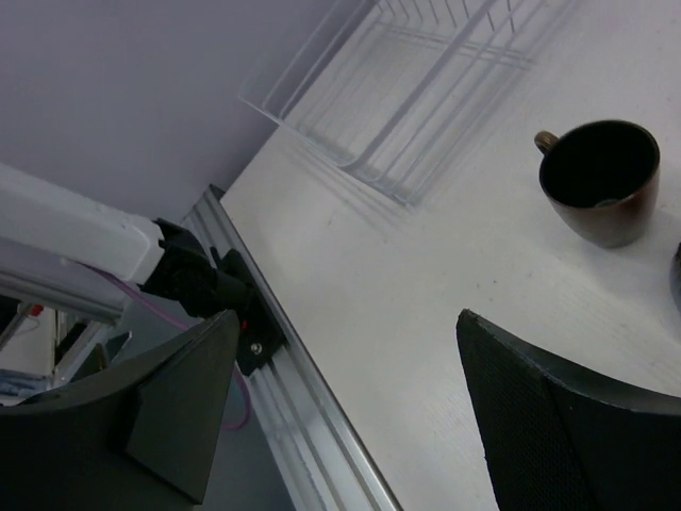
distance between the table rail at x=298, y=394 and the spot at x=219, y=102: 48.5 cm
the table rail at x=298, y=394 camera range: 44.3 cm
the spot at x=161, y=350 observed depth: 10.6 cm
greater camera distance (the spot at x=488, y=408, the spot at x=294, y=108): the spot at x=294, y=108
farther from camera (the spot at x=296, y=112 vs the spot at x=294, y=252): the spot at x=296, y=112
